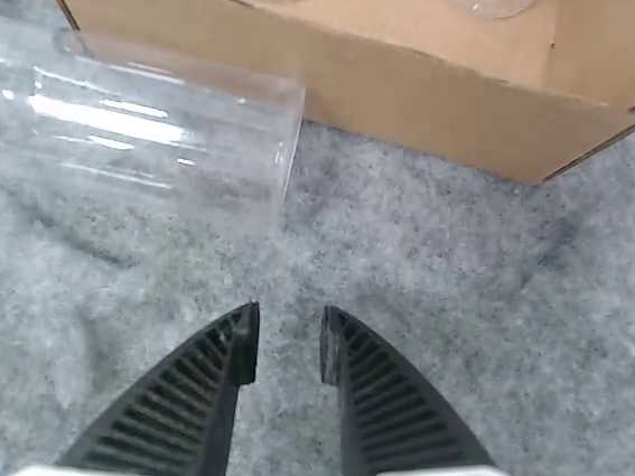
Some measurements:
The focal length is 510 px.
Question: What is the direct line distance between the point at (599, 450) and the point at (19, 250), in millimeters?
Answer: 183

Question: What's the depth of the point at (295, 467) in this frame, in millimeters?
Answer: 146

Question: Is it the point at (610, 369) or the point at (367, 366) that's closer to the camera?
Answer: point at (367, 366)

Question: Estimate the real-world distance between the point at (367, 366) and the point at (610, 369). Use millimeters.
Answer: 93

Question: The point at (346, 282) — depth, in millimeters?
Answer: 159

